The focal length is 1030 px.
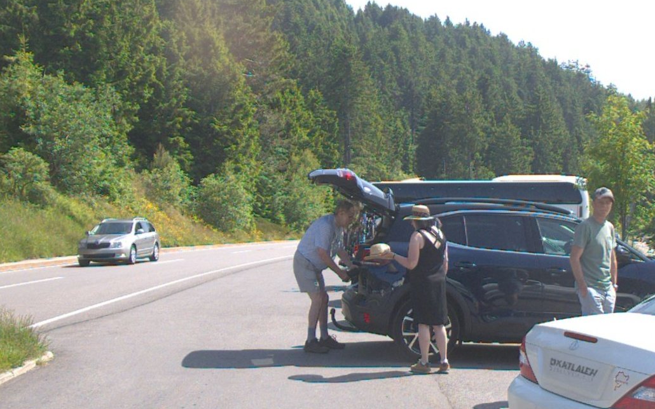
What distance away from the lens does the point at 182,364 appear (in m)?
10.4

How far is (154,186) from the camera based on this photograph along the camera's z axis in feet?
218

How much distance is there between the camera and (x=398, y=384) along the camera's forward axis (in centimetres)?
932

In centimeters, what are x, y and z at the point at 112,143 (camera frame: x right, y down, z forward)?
(-1235, -331, 5997)

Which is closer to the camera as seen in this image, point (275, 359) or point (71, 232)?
point (275, 359)

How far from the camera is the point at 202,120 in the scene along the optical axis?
8032 cm

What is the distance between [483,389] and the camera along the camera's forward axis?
9.01 metres

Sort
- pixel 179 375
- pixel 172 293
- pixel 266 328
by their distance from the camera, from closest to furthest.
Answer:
pixel 179 375, pixel 266 328, pixel 172 293

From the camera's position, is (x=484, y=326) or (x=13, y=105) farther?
(x=13, y=105)

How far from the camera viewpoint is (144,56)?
72050 millimetres

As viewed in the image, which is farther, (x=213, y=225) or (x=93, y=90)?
(x=213, y=225)

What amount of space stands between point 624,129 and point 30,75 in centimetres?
3320

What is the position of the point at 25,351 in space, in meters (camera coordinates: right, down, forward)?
(-2.95, 1.37, 10.20)

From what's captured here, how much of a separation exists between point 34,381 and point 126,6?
53.9 meters

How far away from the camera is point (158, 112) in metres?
77.5

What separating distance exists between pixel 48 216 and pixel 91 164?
25.8 ft

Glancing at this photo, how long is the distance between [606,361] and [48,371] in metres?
6.46

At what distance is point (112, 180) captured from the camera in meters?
57.0

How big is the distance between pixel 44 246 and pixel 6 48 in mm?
20633

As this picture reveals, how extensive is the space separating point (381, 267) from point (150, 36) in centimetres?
6385

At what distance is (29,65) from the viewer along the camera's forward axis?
53916 mm

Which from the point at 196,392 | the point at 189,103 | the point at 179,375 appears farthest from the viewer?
the point at 189,103

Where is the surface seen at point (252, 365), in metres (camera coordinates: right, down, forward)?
(-0.75, 1.56, 10.42)
